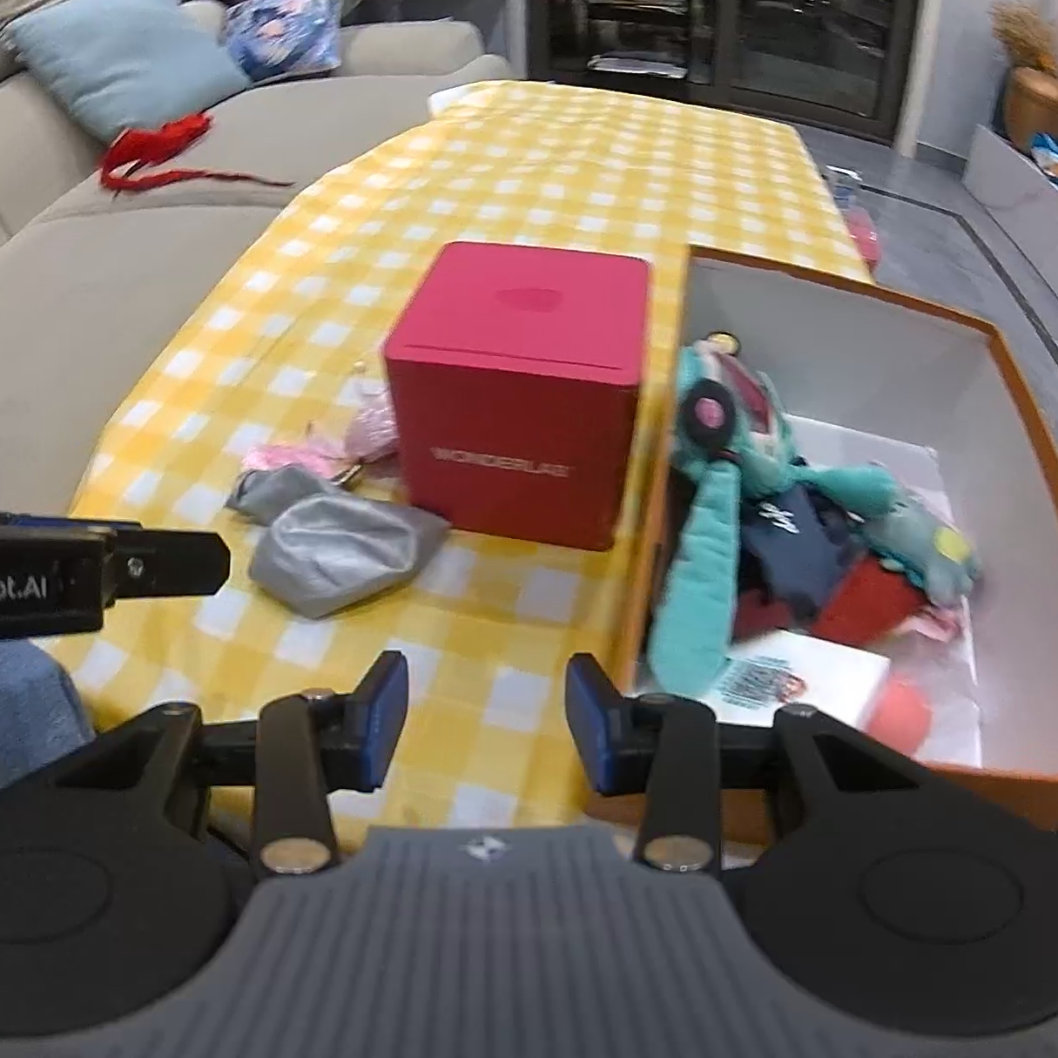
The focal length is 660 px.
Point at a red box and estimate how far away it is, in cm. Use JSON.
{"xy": [515, 352], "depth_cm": 27.3}
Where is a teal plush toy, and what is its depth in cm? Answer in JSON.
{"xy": [733, 439], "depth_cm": 29.3}
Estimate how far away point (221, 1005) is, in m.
0.038
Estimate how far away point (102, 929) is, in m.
0.044
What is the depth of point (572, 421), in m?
0.278
